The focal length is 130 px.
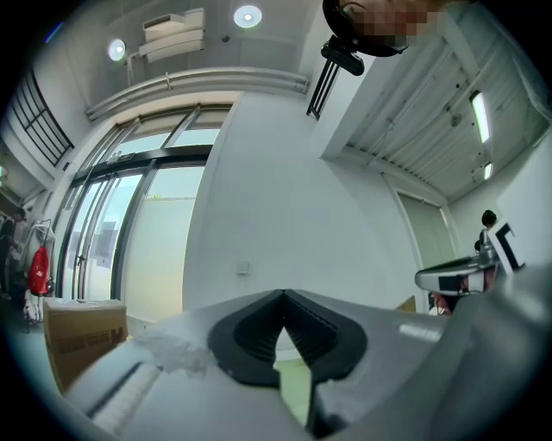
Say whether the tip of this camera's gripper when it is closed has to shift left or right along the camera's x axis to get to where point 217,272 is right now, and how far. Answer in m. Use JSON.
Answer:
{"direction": "left", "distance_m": 0.386}

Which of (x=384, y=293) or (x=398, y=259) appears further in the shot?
(x=398, y=259)

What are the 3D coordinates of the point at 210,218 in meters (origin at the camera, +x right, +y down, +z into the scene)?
(-0.485, -0.040, 0.839)

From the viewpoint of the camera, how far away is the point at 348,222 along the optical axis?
1.06 meters

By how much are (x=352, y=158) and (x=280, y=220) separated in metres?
1.29

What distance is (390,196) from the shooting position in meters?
1.42

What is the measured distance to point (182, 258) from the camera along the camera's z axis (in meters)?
0.95

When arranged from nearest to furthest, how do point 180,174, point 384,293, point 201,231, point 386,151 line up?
1. point 201,231
2. point 384,293
3. point 180,174
4. point 386,151

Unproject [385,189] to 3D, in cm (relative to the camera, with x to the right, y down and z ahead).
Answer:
(142.2, -46.3, 144.2)

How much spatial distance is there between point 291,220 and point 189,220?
3.151 ft

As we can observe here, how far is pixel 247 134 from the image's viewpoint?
50.28 inches

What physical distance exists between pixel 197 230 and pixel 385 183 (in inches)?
89.37

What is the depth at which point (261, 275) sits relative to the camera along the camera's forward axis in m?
0.77

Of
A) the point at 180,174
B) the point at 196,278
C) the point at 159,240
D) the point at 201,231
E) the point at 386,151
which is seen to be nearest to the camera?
the point at 196,278

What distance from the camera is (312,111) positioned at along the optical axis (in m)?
1.68

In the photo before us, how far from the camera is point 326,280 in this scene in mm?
831

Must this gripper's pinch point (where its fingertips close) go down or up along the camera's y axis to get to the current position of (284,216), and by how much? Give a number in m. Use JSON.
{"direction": "up", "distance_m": 0.109}

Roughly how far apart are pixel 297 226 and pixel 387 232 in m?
1.03

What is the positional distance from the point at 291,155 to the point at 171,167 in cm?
153.0

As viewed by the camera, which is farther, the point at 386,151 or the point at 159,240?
the point at 386,151

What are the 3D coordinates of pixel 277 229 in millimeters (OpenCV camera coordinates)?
(-17, 39, 908)

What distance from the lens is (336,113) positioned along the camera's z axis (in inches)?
37.84

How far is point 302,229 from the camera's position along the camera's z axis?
3.106 feet

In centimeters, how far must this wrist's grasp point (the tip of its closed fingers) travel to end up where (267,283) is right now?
72.6

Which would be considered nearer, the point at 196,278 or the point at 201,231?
the point at 196,278

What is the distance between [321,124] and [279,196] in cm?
107.4

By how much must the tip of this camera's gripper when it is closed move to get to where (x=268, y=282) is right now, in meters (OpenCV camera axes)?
(-0.077, 0.312, 0.649)
